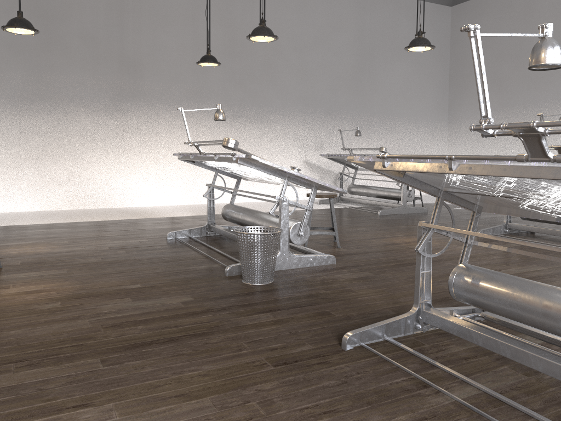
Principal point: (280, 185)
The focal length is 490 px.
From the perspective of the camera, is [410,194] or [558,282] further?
[410,194]

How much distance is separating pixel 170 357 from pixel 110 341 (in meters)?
0.37

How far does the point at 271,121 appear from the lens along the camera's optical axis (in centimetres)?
932

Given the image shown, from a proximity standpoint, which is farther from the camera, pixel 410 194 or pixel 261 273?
pixel 410 194

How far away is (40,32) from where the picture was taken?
7.41 metres

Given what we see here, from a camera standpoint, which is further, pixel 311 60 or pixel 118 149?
pixel 311 60

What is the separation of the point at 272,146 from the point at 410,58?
13.0 feet

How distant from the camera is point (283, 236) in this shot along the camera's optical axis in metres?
3.82

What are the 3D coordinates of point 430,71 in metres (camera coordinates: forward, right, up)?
(11.12, 3.45, 2.60)

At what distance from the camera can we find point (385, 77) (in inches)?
415

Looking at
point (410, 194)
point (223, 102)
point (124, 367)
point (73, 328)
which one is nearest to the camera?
point (124, 367)

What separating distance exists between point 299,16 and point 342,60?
1.26m

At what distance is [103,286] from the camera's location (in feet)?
10.9

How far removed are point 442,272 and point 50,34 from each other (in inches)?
266

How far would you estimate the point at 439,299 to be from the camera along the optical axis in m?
3.11

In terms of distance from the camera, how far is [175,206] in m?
8.28

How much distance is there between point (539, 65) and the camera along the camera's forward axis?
65.5 inches

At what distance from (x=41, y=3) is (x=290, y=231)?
596cm

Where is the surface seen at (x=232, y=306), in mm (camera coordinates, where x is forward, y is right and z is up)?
(2922, -289, -728)

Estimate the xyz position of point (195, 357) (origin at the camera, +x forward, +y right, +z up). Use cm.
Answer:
(218, -38, -78)

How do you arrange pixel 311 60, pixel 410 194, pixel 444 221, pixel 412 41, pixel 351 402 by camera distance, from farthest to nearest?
pixel 311 60 > pixel 410 194 > pixel 444 221 > pixel 412 41 > pixel 351 402

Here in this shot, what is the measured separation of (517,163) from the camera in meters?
1.58

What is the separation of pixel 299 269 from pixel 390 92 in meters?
7.60
